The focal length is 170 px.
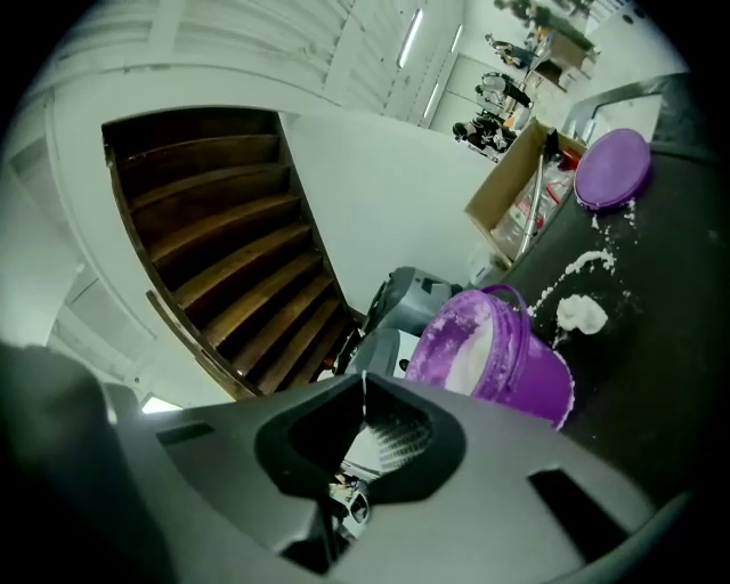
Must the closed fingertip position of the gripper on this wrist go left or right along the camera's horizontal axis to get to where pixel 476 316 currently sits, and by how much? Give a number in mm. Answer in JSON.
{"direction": "right", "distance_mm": 153}

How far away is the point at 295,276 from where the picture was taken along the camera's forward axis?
51.95 inches

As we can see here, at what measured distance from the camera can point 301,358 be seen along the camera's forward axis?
1411mm

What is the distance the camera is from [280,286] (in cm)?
118.5

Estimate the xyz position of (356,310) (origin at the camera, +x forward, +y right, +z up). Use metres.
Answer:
(1.952, -0.094, -0.252)

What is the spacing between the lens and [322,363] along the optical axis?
1570 millimetres

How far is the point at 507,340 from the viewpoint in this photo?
102 millimetres

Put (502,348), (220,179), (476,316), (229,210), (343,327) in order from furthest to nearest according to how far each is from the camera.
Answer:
(343,327), (229,210), (220,179), (476,316), (502,348)

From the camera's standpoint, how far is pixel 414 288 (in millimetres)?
1027

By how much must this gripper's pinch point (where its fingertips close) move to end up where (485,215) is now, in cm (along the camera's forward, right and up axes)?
(51.6, 53.2, 37.5)

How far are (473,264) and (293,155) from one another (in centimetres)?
161.2

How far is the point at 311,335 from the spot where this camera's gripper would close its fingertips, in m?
1.502

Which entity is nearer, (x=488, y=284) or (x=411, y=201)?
(x=488, y=284)

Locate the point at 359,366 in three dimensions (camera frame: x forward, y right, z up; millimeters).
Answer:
(493, -14, -236)

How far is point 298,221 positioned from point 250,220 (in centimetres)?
49.7

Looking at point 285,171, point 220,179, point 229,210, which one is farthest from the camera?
point 285,171

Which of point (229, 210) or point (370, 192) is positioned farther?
point (370, 192)

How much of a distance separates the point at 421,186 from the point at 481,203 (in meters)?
0.593

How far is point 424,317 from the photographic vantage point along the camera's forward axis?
96.2cm

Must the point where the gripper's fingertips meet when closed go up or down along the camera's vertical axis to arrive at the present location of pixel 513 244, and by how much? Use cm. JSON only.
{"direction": "up", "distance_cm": 24.3}

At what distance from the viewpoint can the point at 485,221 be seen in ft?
2.088

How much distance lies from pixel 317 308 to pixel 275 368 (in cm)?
70.3

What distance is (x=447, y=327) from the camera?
233 millimetres

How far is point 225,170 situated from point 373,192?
106.1cm

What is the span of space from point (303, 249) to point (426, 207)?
110.9 cm

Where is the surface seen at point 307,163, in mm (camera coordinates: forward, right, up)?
(1198, -474, 1039)

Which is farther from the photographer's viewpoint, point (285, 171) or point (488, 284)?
point (285, 171)
